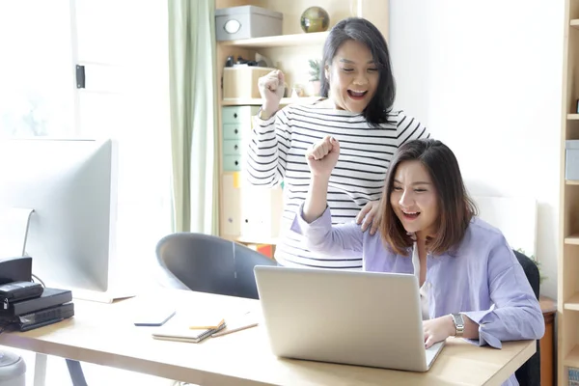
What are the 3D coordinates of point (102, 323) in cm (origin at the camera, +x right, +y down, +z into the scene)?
(-47, 33, 181)

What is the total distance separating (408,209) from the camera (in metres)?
1.76

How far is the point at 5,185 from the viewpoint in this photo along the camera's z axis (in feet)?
6.21

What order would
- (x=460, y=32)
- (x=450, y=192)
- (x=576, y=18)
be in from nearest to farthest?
(x=450, y=192)
(x=576, y=18)
(x=460, y=32)

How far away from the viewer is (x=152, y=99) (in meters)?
3.62

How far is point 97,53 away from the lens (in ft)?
11.1

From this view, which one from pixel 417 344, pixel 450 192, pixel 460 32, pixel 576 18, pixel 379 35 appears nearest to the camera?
pixel 417 344

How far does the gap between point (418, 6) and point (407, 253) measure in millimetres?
2062

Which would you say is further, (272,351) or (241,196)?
(241,196)

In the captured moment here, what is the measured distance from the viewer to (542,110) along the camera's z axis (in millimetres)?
3273

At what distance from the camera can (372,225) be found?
1942 millimetres

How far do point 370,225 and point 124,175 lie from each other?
6.21 ft

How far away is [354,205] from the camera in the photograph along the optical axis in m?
2.18

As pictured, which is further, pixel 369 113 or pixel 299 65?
pixel 299 65

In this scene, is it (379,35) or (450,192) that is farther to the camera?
(379,35)

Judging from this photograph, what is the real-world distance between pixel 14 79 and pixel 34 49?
174mm

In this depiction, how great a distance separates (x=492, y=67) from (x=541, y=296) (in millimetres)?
1095

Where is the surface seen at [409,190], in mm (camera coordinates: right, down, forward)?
(296, -6, 1768)

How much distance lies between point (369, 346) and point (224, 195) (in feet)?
8.10

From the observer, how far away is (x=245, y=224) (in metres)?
3.76

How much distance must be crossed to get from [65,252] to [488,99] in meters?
2.28

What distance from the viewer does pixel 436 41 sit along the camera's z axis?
3.53 meters

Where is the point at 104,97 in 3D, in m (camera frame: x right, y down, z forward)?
(-0.89, -0.46, 3.45)
